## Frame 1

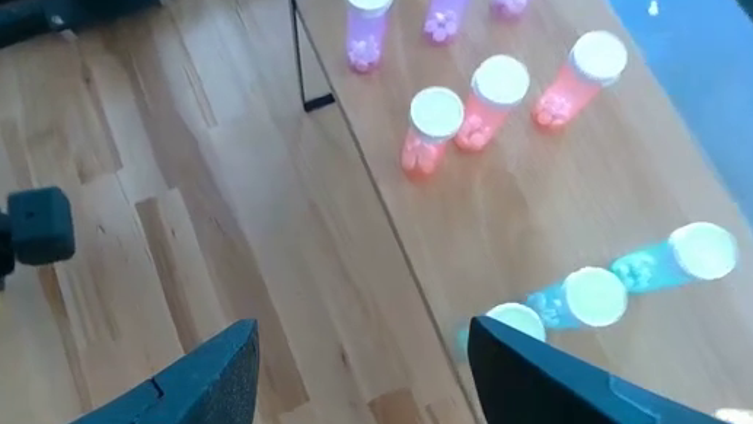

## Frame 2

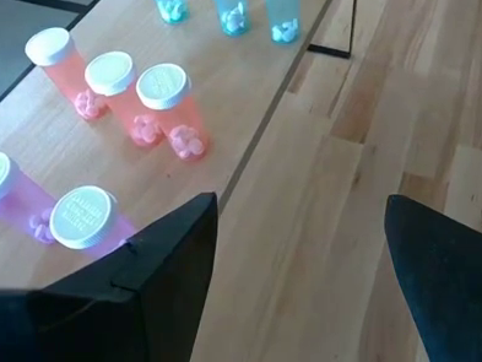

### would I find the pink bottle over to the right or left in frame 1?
right

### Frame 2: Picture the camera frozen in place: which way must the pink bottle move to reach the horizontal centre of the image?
right

